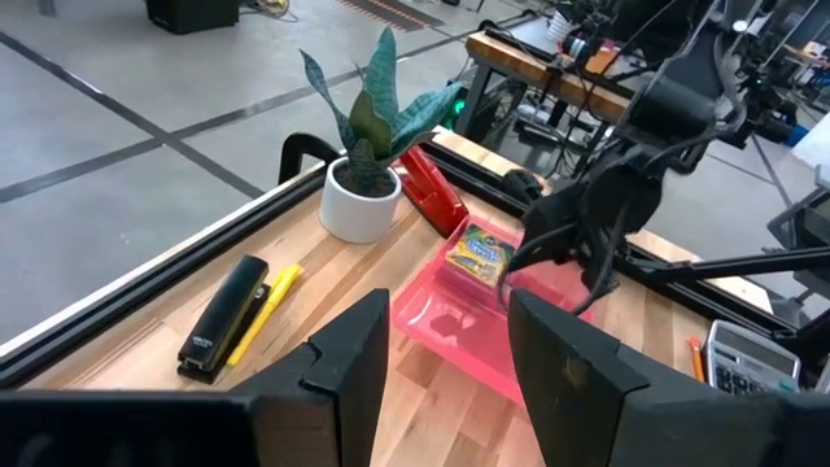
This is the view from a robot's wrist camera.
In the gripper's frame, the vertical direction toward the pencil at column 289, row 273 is down.
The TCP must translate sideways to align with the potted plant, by 5.3 centimeters left.
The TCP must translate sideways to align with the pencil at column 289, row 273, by 15.7 centimeters left.
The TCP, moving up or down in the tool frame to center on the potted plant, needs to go 0.8 centimeters up.
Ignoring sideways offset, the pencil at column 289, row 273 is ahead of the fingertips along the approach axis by 33.8 centimeters.
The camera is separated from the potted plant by 46.0 centimeters.
